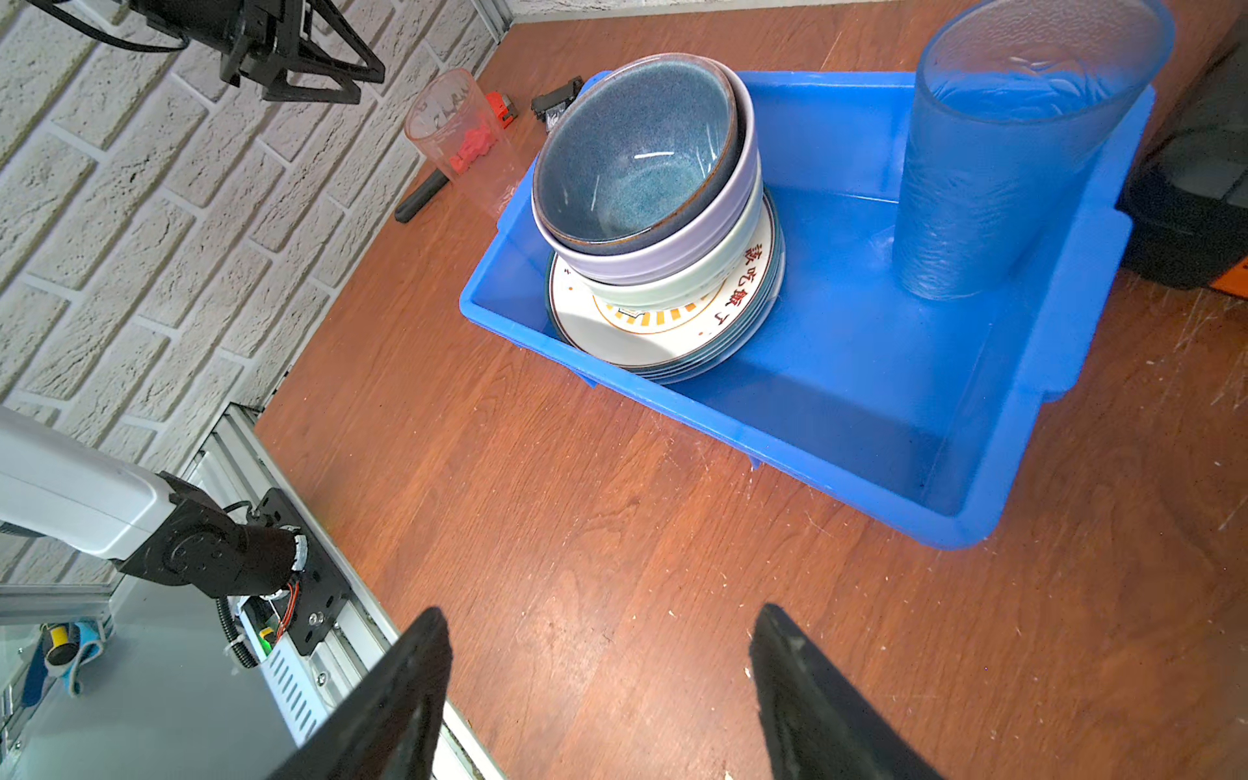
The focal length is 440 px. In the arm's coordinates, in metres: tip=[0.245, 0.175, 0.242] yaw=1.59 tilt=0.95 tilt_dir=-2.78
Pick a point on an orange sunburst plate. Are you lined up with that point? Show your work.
Orange sunburst plate: at (675, 325)
Where the gripper would land if lowered vertically: (744, 593)
Offset right in the image ≈ -0.025 m
Offset up in the image ≈ 0.186 m
Image right, in the arm's axes = (cos(yaw), sin(yaw)) = (cos(1.59), sin(1.59)) = (-0.019, 1.000)
Image up, in the arm's axes = (-sin(yaw), cos(yaw)) = (-1.000, -0.019)
Move = offset right × image right + offset up × image up = -0.025 × (-0.019, 1.000) + 0.186 × (-1.000, -0.019) = (-0.186, -0.029) m
Goal = tip + move = (0.245, 0.175) + (-0.186, -0.029) = (0.059, 0.146) m
Length of the move = √((-0.186)² + (-0.029)²) = 0.188 m
Lined up (within 0.02 m)? 0.188 ≥ 0.02, so no
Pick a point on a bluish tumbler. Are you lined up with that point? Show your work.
Bluish tumbler: at (1000, 168)
Where the gripper would land if lowered vertically: (744, 593)
Offset right in the image ≈ 0.152 m
Offset up in the image ≈ 0.171 m
Image right, in the arm's axes = (cos(yaw), sin(yaw)) = (cos(1.59), sin(1.59)) = (-0.019, 1.000)
Image up, in the arm's axes = (-sin(yaw), cos(yaw)) = (-1.000, -0.019)
Move = offset right × image right + offset up × image up = 0.152 × (-0.019, 1.000) + 0.171 × (-1.000, -0.019) = (-0.174, 0.149) m
Goal = tip + move = (0.245, 0.175) + (-0.174, 0.149) = (0.071, 0.324) m
Length of the move = √((-0.174)² + 0.149²) = 0.229 m
Lined up (within 0.02 m)? 0.229 ≥ 0.02, so no
